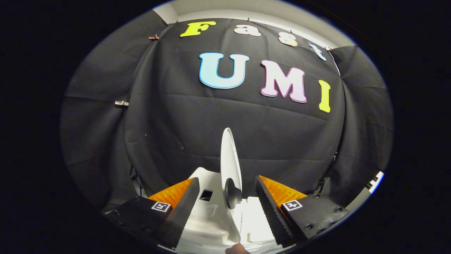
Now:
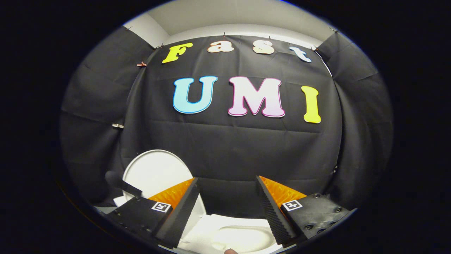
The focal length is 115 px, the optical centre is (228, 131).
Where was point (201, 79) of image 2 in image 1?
[231, 56]
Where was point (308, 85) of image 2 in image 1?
[323, 79]
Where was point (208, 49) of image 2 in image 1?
[235, 30]
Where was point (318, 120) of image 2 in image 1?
[328, 110]
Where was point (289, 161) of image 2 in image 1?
[305, 142]
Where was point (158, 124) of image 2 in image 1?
[179, 98]
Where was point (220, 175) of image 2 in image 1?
[249, 154]
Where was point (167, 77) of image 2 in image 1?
[189, 50]
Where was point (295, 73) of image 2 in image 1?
[313, 67]
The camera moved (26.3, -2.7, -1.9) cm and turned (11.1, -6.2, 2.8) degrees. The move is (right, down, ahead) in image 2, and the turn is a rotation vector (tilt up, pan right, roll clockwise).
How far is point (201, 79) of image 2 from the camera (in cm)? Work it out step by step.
Same point in image 1: (231, 56)
Lens distortion: too large to triangulate
Depth by eye ~ 74.0 cm
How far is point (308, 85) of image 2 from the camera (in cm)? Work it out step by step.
Same point in image 1: (323, 79)
Lens distortion: too large to triangulate
Depth by eye ~ 68.2 cm
